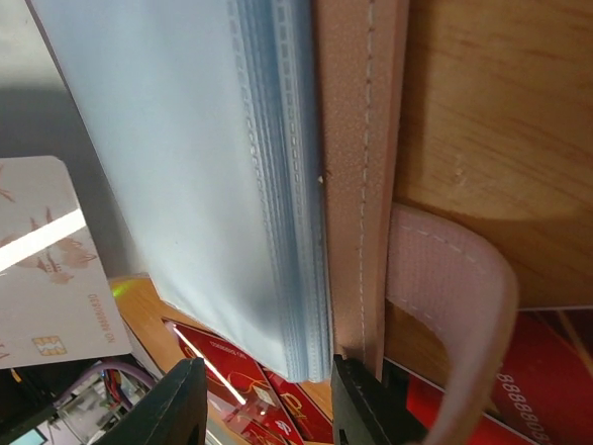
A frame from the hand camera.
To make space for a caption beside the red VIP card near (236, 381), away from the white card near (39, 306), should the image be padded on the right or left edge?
right
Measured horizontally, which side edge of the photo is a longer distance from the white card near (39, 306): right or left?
right
